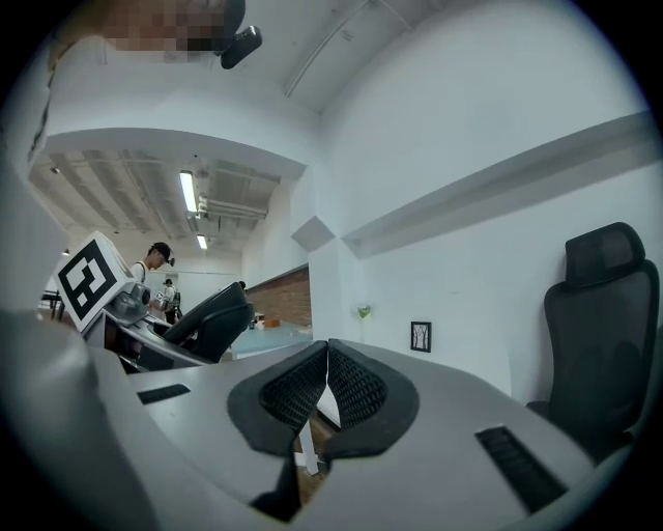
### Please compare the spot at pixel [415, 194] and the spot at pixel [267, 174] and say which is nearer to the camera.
The spot at pixel [415, 194]

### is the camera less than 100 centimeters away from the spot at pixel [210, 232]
No

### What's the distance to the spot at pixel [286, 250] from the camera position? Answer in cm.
194.1 centimeters

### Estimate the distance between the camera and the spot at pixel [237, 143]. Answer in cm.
83.4 centimeters

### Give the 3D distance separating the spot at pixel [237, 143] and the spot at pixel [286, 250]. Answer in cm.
129.7 centimeters

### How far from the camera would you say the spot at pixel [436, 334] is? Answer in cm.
64.7 centimeters

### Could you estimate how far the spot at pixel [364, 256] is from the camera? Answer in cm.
107.8 centimeters

